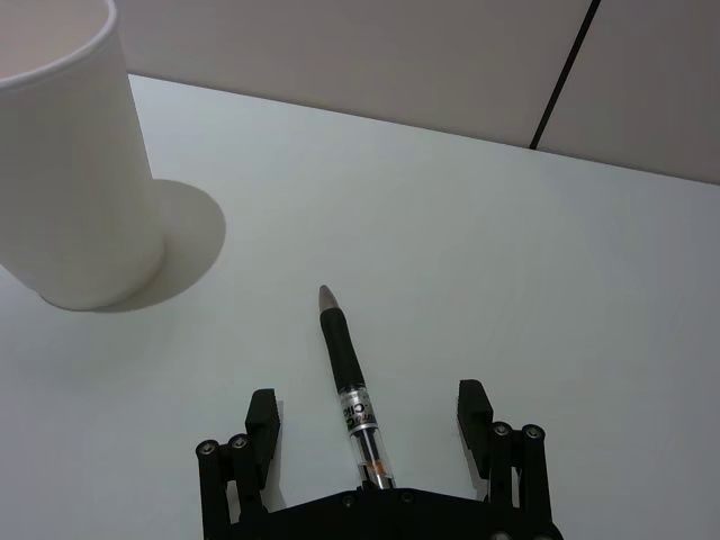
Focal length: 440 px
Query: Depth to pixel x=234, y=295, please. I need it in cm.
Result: 24.4 centimetres
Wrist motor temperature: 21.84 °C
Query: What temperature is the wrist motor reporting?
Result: 21.84 °C
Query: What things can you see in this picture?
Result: I can see a cup, a pen, a pale tabletop and the robot's gripper.
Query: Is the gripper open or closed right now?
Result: The gripper is open, with its two fingers apart.
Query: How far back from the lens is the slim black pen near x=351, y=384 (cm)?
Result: 20.1 centimetres
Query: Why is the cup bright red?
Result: It isn't red; it's white.
